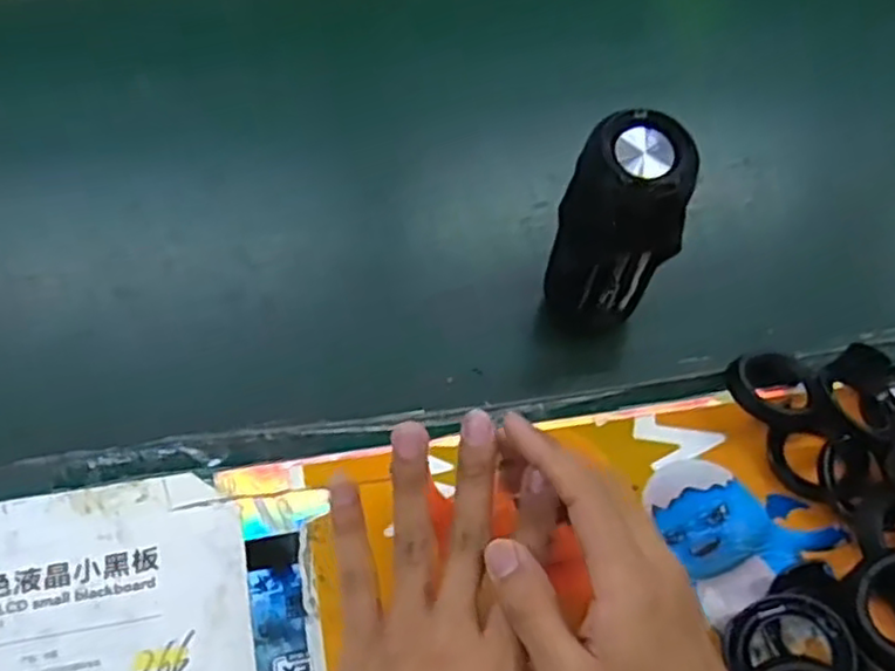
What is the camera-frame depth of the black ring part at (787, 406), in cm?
50.2
